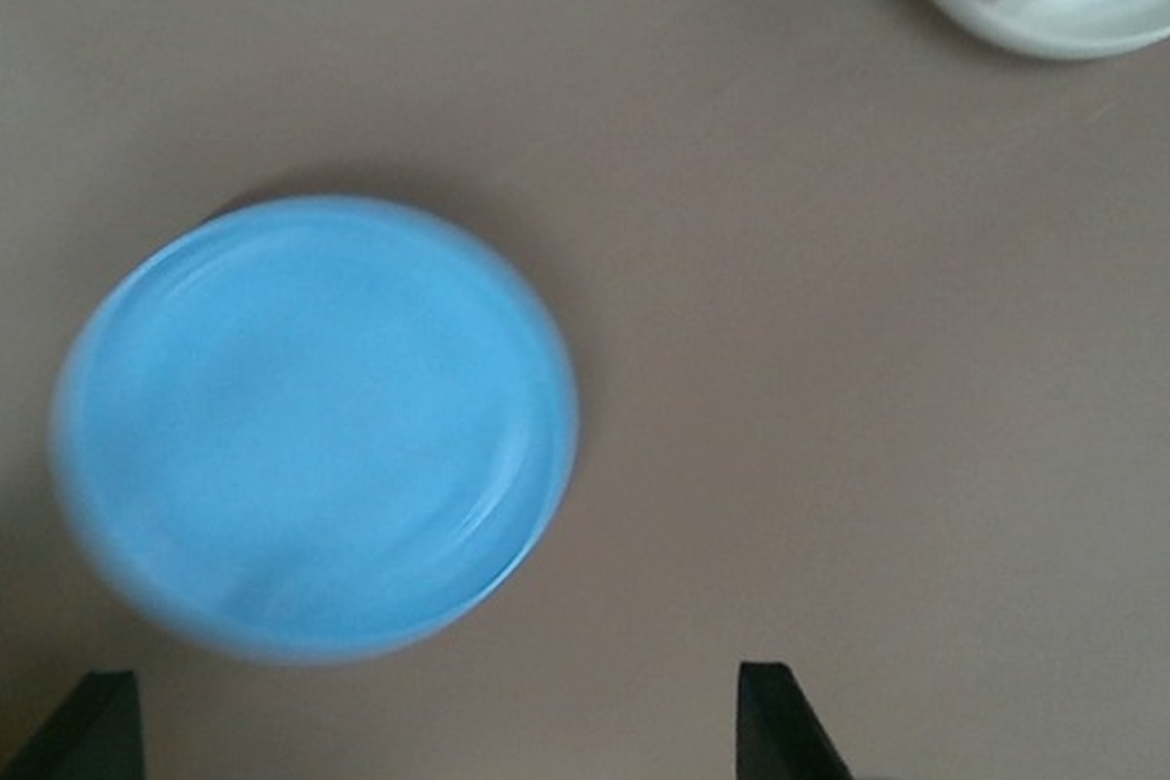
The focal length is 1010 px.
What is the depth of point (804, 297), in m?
0.442
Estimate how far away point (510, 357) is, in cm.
41.7
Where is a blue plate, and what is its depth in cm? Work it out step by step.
Location: (313, 414)
Edge pixels: (149, 263), (484, 597)
Span in pixels = √((484 − 149)² + (597 − 263)²) = 473 px
Real span ≈ 20.1 cm
Depth = focal length × real span / span in pixels = 1010 × 20.1 / 473 = 42.9 cm
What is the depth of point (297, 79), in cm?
38.5
